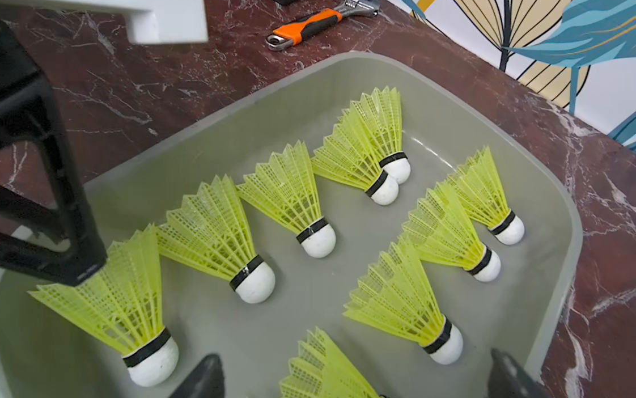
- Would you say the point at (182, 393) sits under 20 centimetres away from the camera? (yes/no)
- yes
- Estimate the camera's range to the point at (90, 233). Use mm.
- I'd say 173 millimetres.
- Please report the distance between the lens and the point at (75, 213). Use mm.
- I'd say 167 millimetres.
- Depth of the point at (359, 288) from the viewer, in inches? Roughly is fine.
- That's 12 inches.
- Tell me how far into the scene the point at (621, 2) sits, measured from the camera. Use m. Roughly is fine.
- I'd say 0.40 metres.
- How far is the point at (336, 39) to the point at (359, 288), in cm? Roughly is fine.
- Looks like 31 centimetres.
